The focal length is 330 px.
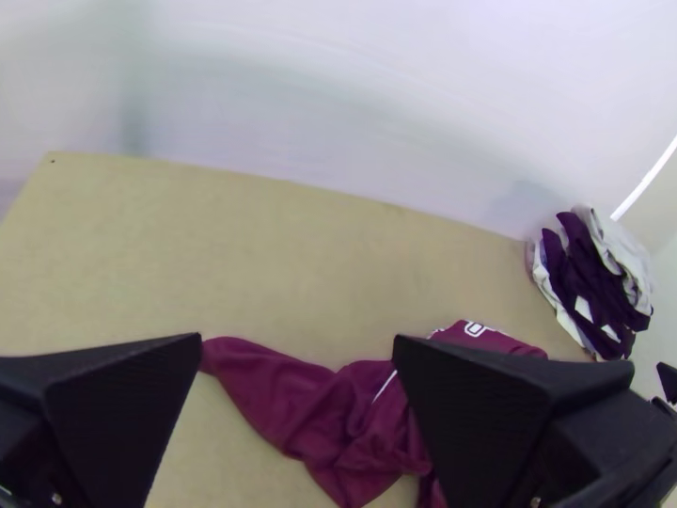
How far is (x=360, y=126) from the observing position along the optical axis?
0.526 metres

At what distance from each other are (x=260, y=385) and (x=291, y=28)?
0.455 m

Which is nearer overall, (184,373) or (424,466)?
(184,373)

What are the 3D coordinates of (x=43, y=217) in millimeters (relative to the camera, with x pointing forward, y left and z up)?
(285, 372, 50)

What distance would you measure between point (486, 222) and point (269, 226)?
58.6 centimetres

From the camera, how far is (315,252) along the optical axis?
0.420 metres

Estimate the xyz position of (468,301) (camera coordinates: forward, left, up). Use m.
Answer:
(0.480, -0.207, -0.073)

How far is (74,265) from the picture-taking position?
275mm

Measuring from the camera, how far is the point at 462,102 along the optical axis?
0.511 meters

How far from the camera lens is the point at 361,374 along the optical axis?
1.058 ft

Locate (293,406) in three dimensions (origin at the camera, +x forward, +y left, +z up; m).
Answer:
(0.272, 0.038, -0.140)

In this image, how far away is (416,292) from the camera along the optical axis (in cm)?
44.7

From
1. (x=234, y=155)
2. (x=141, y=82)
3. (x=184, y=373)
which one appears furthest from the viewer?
(x=234, y=155)

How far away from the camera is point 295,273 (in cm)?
38.8

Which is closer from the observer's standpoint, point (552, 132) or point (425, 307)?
point (425, 307)

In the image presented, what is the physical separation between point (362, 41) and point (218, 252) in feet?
1.211

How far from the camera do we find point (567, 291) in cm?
53.5

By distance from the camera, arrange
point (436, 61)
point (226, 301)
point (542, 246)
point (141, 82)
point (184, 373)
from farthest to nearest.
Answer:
point (542, 246) > point (436, 61) > point (141, 82) > point (226, 301) > point (184, 373)

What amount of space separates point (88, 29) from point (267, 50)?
0.923 feet

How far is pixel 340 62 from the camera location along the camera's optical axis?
0.434 metres

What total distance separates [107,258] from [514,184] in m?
0.799

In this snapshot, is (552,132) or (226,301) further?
(552,132)

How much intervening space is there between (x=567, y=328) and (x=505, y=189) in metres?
0.345
